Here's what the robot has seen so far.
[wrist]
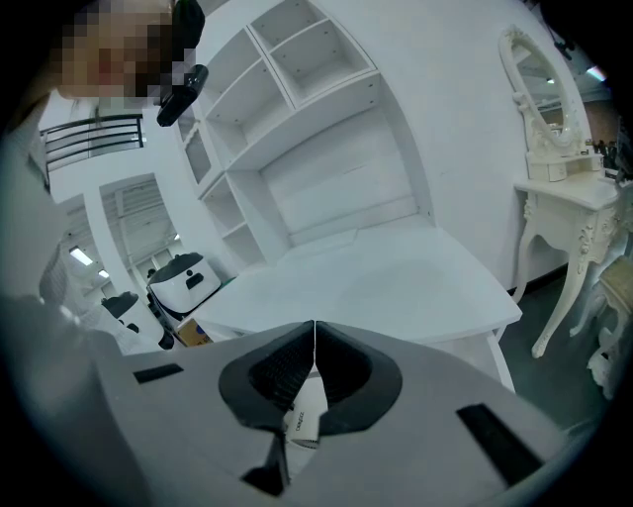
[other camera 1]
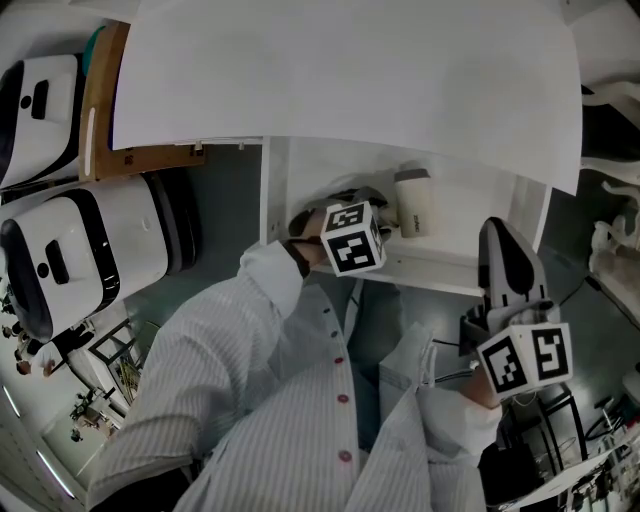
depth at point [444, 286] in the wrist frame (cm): 21.3
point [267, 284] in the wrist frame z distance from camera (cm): 53.7
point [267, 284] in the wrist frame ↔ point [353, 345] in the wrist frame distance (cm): 51.3
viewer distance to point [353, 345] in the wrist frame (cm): 7.2
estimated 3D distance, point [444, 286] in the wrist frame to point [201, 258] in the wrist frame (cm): 155.7
